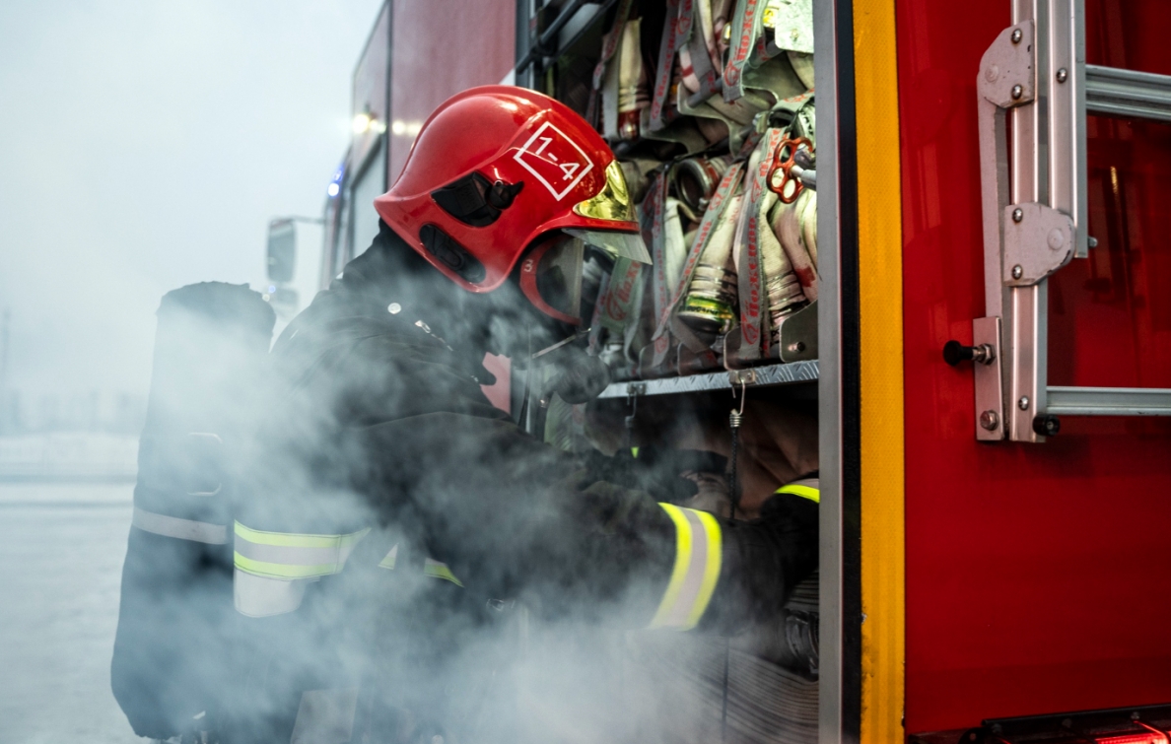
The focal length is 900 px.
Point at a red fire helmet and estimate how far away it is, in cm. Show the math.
Location: (509, 186)
Endpoints: (375, 200), (625, 186)
Span in pixels = sqrt((625 - 375)^2 + (200 - 186)^2) = 250 px
True span ≈ 33.1 cm
Depth = focal length * true span / span in pixels = 900 * 33.1 / 250 = 119.2 cm
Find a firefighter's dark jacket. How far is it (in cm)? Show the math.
Location: (471, 463)
Endpoints: (274, 361), (776, 608)
Span in pixels = sqrt((776 - 274)^2 + (608 - 361)^2) = 559 px
True span ≈ 56.0 cm
Depth = focal length * true span / span in pixels = 900 * 56.0 / 559 = 90.2 cm
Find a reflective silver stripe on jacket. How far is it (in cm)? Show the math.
Location: (690, 569)
Endpoints: (679, 630), (701, 511)
Span in pixels = sqrt((701 - 679)^2 + (630 - 511)^2) = 121 px
True span ≈ 11.9 cm
Depth = focal length * true span / span in pixels = 900 * 11.9 / 121 = 88.5 cm
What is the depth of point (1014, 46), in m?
0.781
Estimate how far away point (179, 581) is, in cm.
105.1
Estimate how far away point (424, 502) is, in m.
0.887
